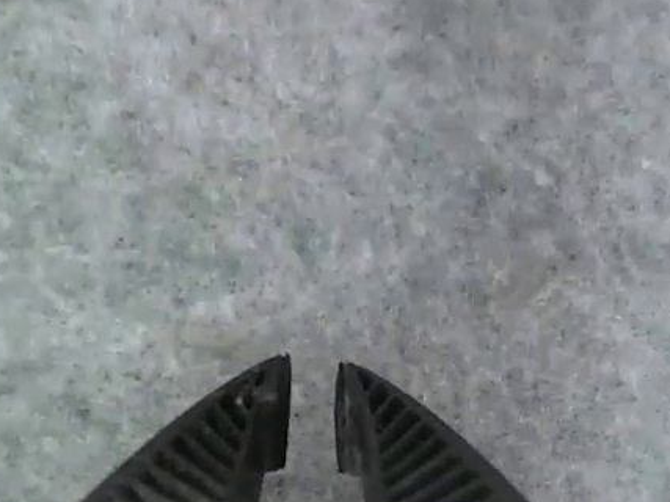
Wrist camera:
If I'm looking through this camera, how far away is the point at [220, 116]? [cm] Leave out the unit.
14.4

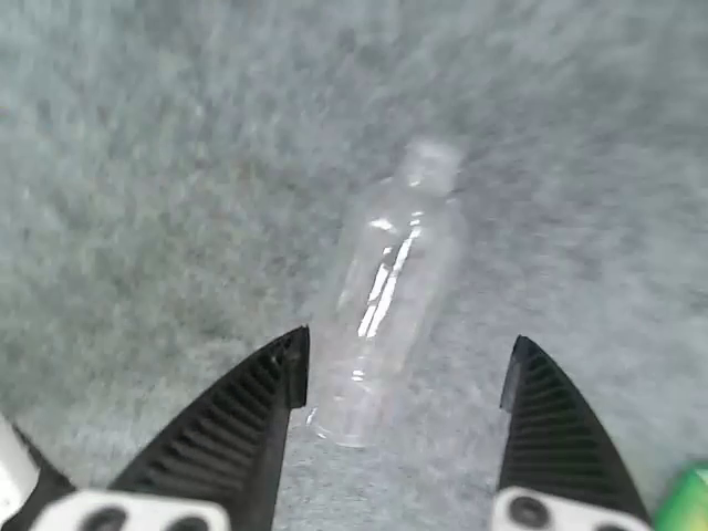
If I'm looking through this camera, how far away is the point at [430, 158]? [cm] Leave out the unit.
19.0

